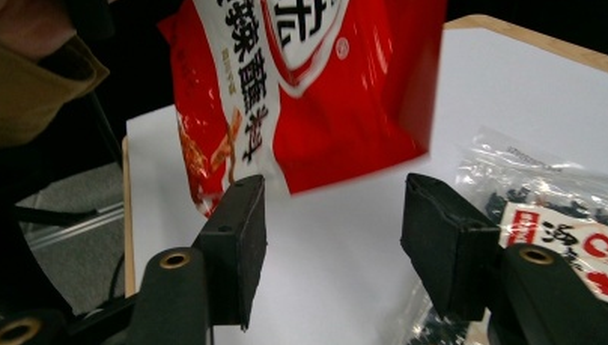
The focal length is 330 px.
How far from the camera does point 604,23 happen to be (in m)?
1.165

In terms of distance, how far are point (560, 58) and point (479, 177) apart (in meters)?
0.248

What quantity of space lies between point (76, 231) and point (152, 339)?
1.465 metres

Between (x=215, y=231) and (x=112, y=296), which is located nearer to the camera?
(x=215, y=231)

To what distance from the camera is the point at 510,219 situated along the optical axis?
0.699 feet

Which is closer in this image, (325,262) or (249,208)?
(249,208)

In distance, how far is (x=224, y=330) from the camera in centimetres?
21.1

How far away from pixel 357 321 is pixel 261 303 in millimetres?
65

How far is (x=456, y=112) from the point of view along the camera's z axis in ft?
1.102

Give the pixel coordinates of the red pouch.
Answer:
[313,79]

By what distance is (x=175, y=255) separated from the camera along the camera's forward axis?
0.067 m

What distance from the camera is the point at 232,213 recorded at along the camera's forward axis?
0.260 ft

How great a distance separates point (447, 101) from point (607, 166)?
14.8 cm

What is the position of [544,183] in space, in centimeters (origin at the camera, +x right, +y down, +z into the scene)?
(17.6, 0.8, 23.6)

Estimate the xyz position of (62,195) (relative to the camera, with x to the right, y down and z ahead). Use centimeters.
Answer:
(-102.6, 9.6, 139.2)

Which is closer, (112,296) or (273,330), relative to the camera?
(273,330)

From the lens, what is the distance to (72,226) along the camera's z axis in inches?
49.32

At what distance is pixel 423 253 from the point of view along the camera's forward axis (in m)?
0.085
